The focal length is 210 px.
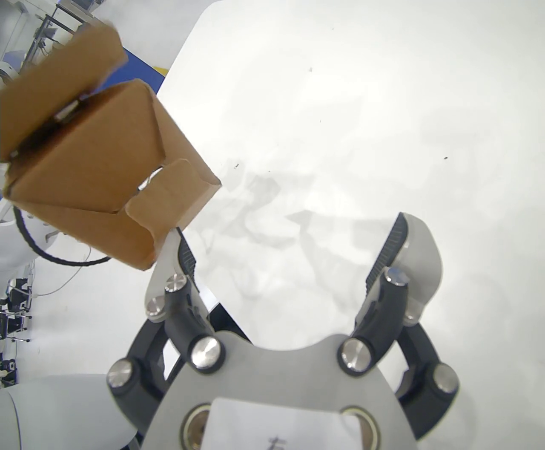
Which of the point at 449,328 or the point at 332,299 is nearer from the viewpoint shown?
the point at 449,328

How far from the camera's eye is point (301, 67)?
0.350 metres

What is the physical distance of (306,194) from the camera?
296 mm

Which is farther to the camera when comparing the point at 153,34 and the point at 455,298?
the point at 153,34

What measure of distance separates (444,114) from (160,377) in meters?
0.333

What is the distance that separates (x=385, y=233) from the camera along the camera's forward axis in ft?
0.775

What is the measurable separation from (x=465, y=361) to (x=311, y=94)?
382 mm

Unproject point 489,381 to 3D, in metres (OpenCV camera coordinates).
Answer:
(0.190, 0.152, 0.168)

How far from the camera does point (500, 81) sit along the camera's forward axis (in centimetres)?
20.8

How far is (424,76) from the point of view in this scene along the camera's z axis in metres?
0.249

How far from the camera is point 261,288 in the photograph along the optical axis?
30.1 cm

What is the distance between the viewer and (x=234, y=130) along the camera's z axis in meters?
0.401

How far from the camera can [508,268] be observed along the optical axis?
17.9cm

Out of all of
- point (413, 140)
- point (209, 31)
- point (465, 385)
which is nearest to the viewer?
point (465, 385)

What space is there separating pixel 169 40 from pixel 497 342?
3.389 m

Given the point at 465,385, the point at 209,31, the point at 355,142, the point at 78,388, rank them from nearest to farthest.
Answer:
the point at 465,385
the point at 355,142
the point at 78,388
the point at 209,31

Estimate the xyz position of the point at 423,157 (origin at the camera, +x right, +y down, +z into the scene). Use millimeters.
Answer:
(164, -65, 233)

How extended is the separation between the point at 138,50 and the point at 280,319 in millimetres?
4054

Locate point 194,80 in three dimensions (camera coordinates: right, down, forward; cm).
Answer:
(-22.3, -35.2, 52.1)

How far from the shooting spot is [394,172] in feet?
0.804

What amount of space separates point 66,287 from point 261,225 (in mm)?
3059

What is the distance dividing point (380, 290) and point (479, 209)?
0.669 ft

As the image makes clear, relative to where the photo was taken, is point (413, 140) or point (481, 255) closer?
point (481, 255)
